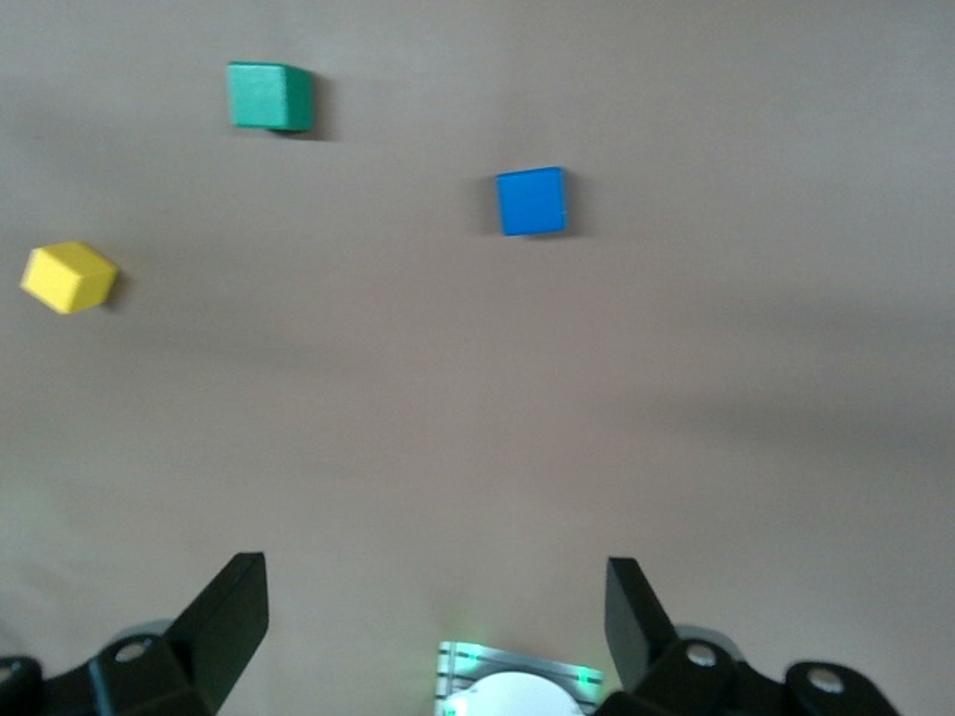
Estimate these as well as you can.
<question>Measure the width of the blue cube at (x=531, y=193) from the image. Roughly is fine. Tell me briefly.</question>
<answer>The blue cube at (x=531, y=193) measures 5 cm across.</answer>
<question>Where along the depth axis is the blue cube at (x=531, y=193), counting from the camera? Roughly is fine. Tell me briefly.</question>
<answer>Relative to the camera, the blue cube at (x=531, y=193) sits at a depth of 46 cm.</answer>
